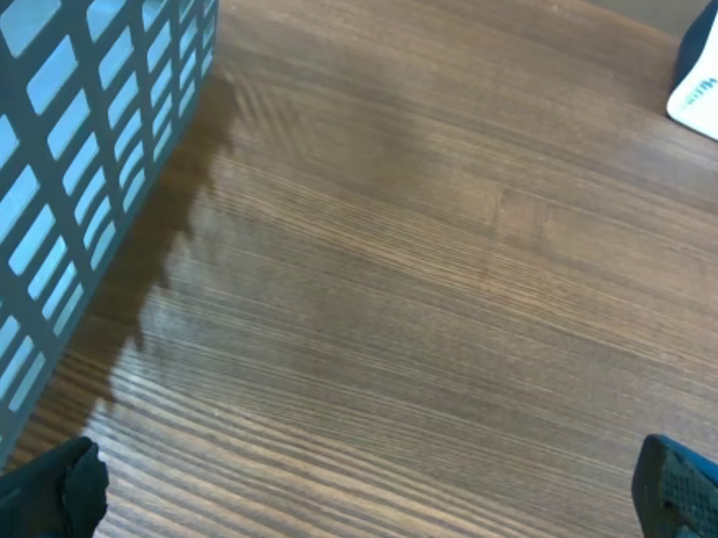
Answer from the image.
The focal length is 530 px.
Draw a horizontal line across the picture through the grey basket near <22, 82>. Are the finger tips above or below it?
below
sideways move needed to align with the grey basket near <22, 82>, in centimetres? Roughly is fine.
10 centimetres left
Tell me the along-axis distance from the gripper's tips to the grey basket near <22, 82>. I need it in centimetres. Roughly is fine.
9 centimetres
